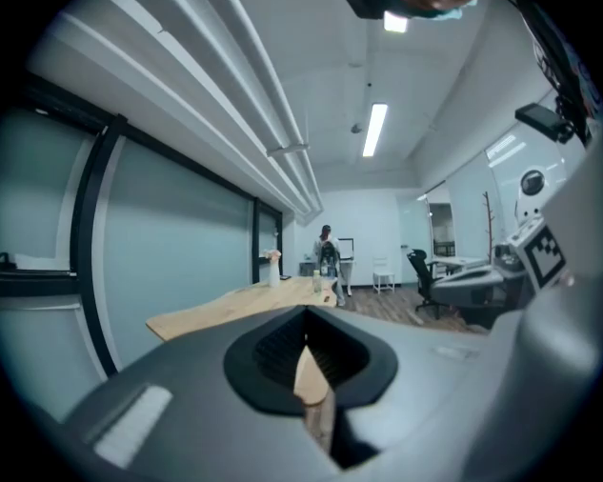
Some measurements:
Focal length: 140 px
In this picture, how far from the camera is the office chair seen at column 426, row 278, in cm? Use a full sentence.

From the lens, the office chair seen at column 426, row 278 is about 167.5 cm away.

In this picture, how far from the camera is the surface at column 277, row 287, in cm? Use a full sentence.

From the lens, the surface at column 277, row 287 is about 122.3 cm away.

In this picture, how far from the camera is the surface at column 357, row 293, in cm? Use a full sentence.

From the lens, the surface at column 357, row 293 is about 307.2 cm away.

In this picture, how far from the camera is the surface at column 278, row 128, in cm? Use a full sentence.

From the lens, the surface at column 278, row 128 is about 176.1 cm away.

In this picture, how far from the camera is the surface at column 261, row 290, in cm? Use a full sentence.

From the lens, the surface at column 261, row 290 is about 113.2 cm away.

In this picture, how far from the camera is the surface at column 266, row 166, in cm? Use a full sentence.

From the lens, the surface at column 266, row 166 is about 150.9 cm away.

